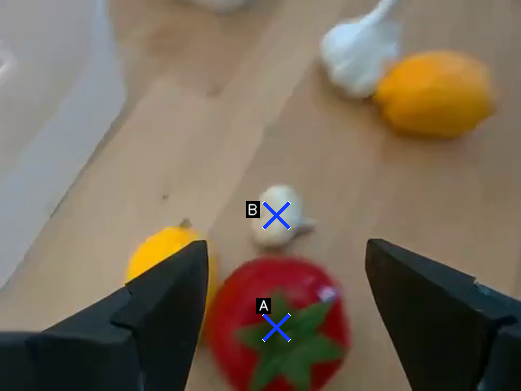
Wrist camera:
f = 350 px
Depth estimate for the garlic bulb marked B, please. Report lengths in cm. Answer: 20.1
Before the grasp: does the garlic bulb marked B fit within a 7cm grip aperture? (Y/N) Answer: Y
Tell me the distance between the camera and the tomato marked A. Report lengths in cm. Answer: 14.4
